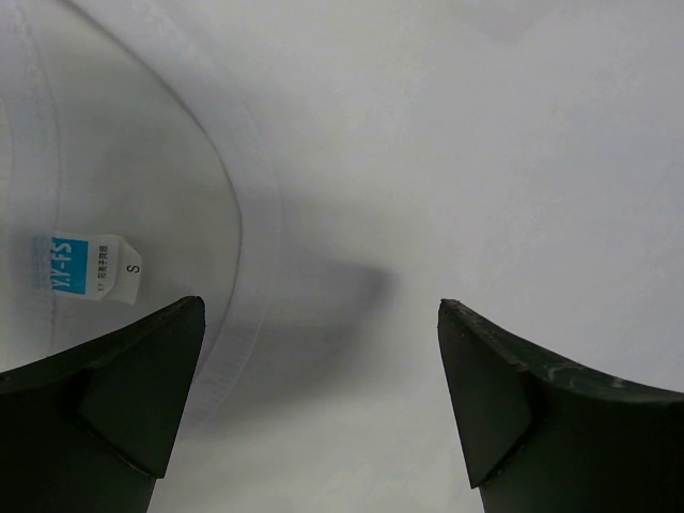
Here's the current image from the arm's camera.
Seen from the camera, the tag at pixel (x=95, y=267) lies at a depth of 14.2 cm.
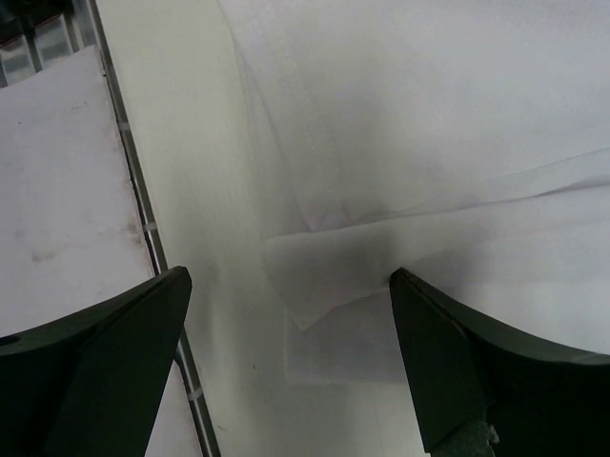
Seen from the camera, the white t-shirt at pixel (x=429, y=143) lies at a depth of 14.1 cm.
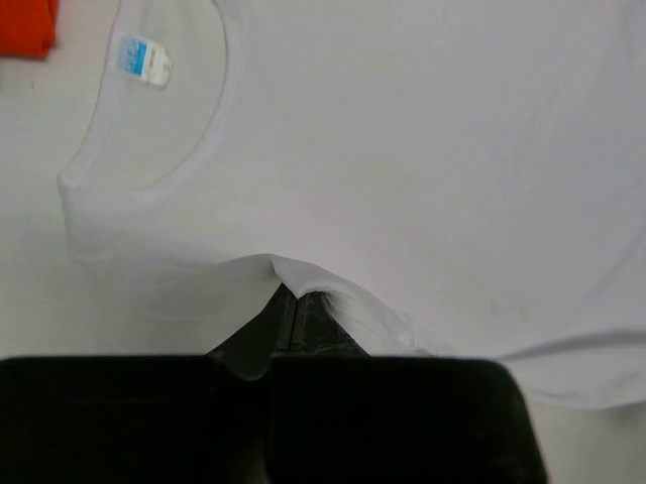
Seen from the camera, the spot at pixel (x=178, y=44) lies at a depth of 26.1 cm.
